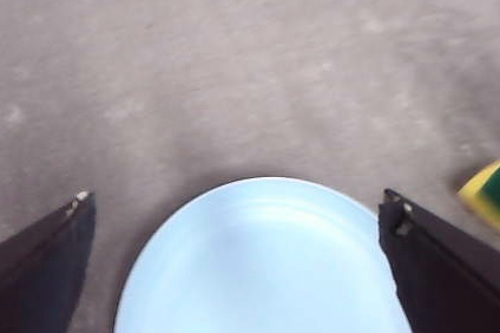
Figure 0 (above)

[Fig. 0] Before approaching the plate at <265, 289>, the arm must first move 17 mm right and 163 mm down.
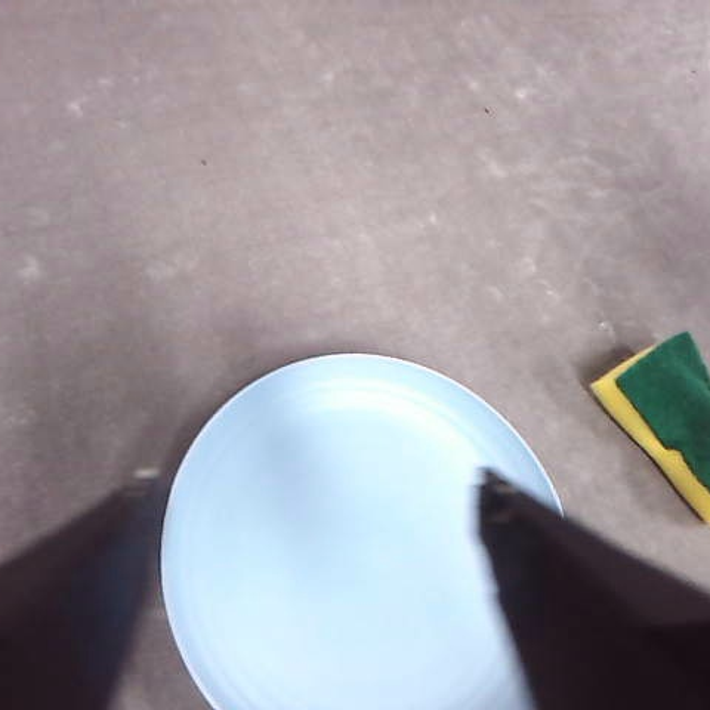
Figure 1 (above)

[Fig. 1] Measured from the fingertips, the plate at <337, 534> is 223 mm away.
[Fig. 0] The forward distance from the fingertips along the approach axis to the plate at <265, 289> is 175 mm.
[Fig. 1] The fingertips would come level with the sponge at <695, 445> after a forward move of 234 mm.
